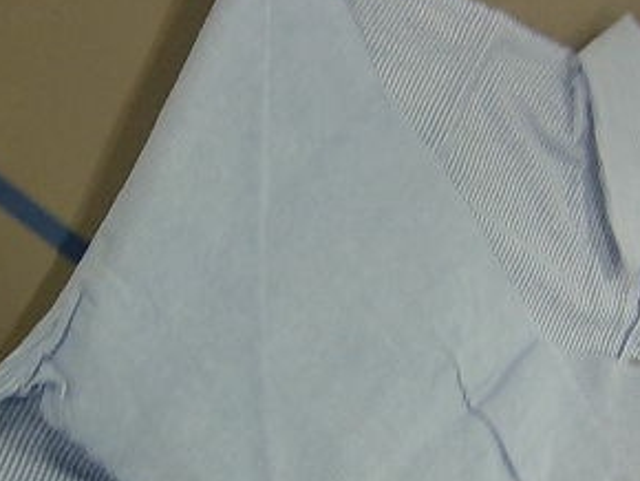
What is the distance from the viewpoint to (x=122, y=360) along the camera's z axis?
375mm

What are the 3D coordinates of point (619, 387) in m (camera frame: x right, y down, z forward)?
(0.140, 0.070, 0.504)

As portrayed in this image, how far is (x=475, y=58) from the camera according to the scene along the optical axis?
49.8 centimetres

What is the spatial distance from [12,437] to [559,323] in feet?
0.869

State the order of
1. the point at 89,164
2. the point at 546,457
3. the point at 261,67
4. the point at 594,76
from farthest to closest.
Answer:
the point at 594,76 > the point at 546,457 > the point at 261,67 > the point at 89,164

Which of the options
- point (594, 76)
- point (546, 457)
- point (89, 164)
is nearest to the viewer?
point (89, 164)

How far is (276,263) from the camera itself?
0.421 meters

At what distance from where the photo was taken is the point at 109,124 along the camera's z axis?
15.48 inches

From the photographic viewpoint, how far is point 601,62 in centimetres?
53.1

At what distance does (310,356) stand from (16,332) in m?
0.122

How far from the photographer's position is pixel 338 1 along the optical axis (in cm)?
46.1

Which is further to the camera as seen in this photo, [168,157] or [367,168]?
[367,168]

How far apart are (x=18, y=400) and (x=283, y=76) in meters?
0.178

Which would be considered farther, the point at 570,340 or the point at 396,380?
the point at 570,340

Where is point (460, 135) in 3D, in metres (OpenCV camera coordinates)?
(0.063, -0.047, 0.486)

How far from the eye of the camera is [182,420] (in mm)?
383

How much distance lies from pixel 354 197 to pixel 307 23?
0.077 metres

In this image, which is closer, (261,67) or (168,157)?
(168,157)

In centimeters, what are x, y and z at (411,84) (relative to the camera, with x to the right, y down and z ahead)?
(4.0, -6.9, 47.9)

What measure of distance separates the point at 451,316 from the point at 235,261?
0.107 meters

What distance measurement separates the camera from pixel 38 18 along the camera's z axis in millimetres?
385

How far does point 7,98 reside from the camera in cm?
37.3

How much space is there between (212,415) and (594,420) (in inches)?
7.74
